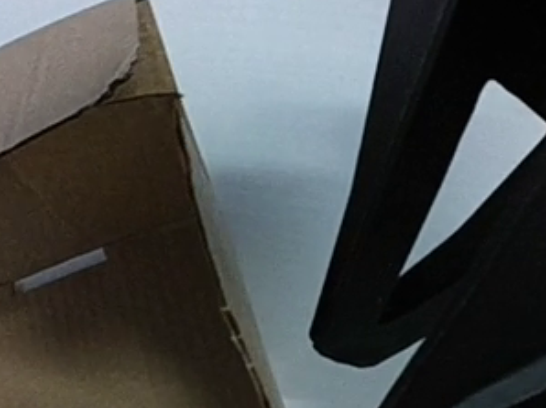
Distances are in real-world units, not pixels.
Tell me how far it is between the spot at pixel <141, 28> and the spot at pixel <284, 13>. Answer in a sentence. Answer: The distance separating the spot at pixel <141, 28> and the spot at pixel <284, 13> is roughly 77 mm.
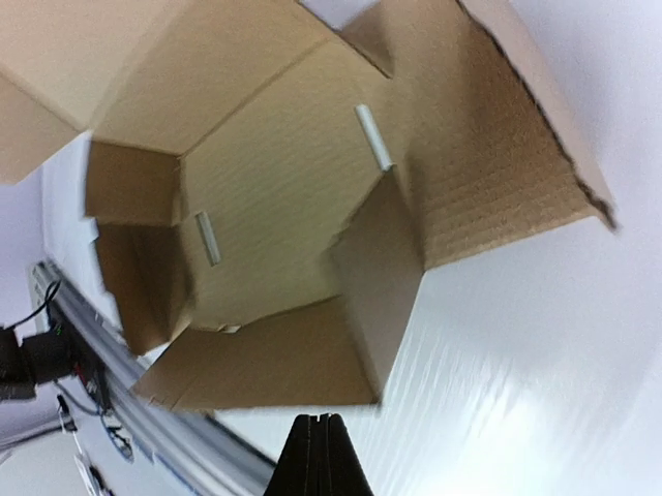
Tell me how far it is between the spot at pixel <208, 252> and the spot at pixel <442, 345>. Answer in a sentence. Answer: The distance separating the spot at pixel <208, 252> and the spot at pixel <442, 345> is roughly 128 mm.
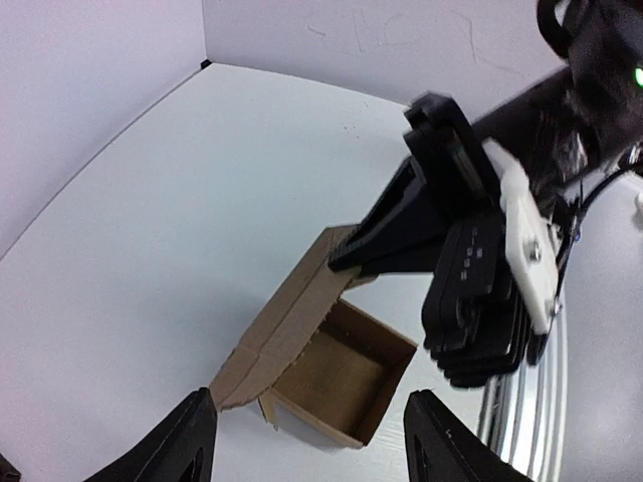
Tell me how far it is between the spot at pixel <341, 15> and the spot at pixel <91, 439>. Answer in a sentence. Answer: The distance separating the spot at pixel <341, 15> and the spot at pixel <91, 439> is roughly 841 mm.
